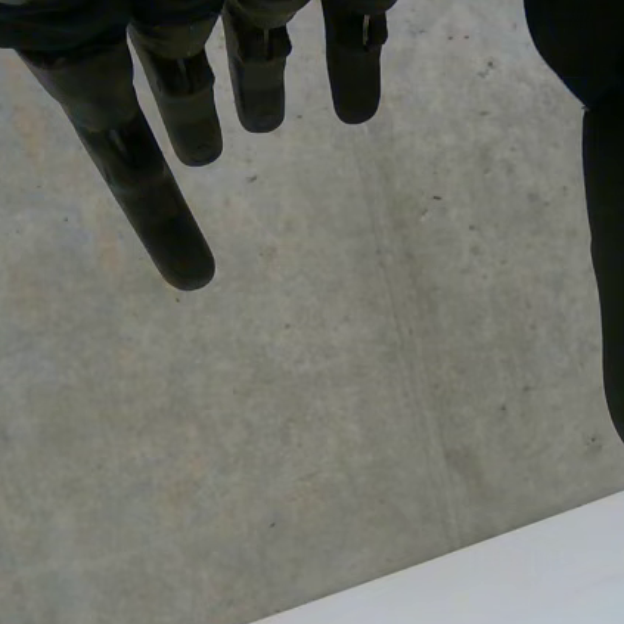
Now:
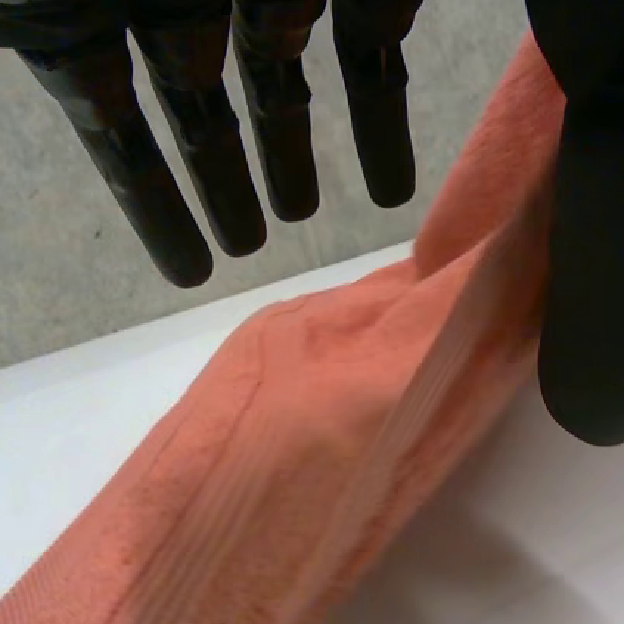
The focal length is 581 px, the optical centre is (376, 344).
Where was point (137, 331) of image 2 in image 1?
[301, 618]
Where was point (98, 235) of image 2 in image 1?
[272, 526]
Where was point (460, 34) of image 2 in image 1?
[585, 338]
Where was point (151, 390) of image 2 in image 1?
out of view
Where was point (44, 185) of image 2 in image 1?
[235, 486]
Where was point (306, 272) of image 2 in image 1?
[447, 552]
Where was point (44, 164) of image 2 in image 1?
[237, 469]
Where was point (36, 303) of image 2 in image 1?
[215, 587]
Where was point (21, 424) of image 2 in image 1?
out of view
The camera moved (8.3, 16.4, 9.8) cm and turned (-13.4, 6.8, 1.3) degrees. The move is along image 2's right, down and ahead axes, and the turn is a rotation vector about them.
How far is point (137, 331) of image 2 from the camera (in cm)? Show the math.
In image 1: (301, 618)
Lens distortion: small
With the camera's turn undone = (301, 618) rotated by (13.4, -6.8, -1.3) degrees = (242, 472)
Disparity in y = 472 - 331 = 141 px
Pixels from centre = 472 - 344 = 128 px
Depth = (focal length * move down - pixels from centre * move ahead) / disparity = (581 * 16.4 - 128 * 9.8) / 141 = (9528.4 - 1254.4) / 141 = 8274 / 141 = 58.7 cm
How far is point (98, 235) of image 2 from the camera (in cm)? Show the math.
In image 1: (272, 526)
Lens distortion: small
With the camera's turn undone = (272, 526) rotated by (13.4, -6.8, -1.3) degrees = (208, 390)
Disparity in y = 390 - 235 = 155 px
Pixels from centre = 390 - 344 = 46 px
Depth = (focal length * move down - pixels from centre * move ahead) / disparity = (581 * 16.4 - 46 * 9.8) / 155 = (9528.4 - 450.8) / 155 = 9077.6 / 155 = 58.6 cm
